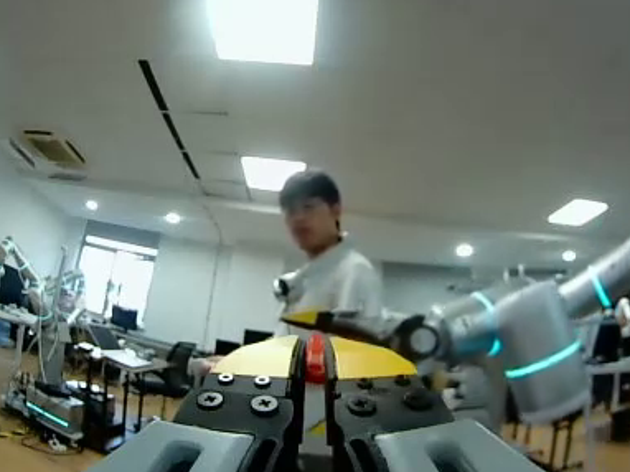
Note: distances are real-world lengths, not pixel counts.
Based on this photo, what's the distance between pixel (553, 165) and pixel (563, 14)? roughly 1.75 meters
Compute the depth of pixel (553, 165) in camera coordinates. About 2.64 meters from the camera.
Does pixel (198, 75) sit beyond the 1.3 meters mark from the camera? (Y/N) Y
